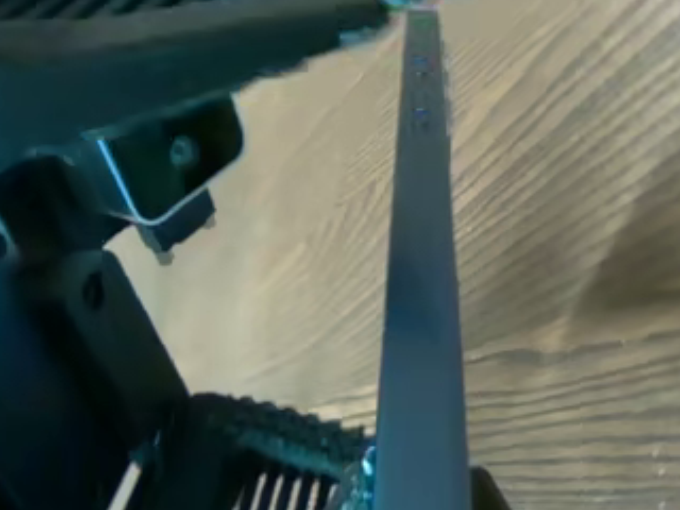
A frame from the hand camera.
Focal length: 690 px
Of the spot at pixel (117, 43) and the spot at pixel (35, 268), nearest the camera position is the spot at pixel (117, 43).
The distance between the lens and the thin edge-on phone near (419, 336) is 0.072 m.
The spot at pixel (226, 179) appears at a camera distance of 0.757 m.
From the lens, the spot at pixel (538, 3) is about 0.292 m away.
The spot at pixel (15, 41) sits 0.071 m from the camera.
